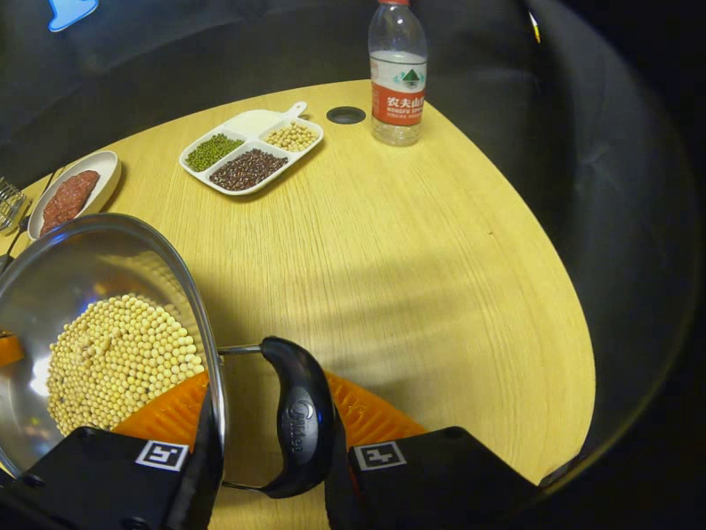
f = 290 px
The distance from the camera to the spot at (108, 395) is 5.1 inches.
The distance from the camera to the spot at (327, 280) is 8.9 inches.
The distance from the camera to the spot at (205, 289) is 8.6 inches.
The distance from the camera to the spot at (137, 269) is 6.2 inches.
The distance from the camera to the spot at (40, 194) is 12.0 inches.
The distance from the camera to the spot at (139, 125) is 14.8 inches.
